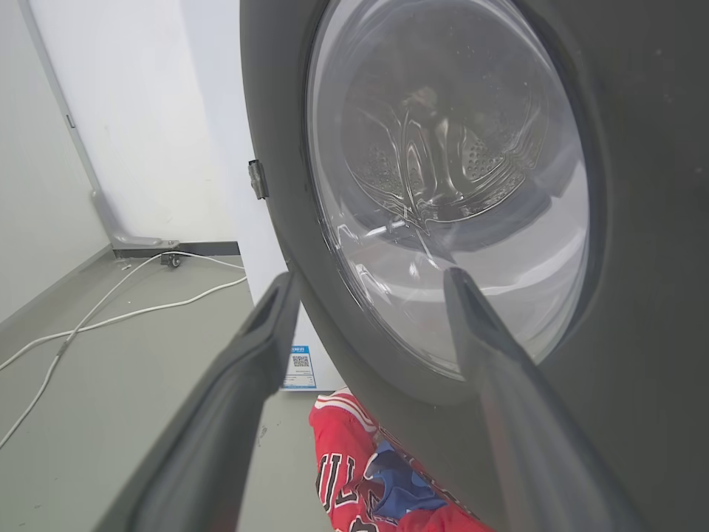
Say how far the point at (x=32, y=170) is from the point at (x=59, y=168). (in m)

0.089 meters

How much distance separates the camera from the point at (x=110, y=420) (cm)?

73.5 centimeters

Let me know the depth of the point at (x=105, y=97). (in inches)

40.3 inches

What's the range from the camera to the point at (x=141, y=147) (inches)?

42.9 inches

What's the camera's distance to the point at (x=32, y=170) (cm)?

96.3 centimeters

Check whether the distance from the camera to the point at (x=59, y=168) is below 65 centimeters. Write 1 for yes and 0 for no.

0

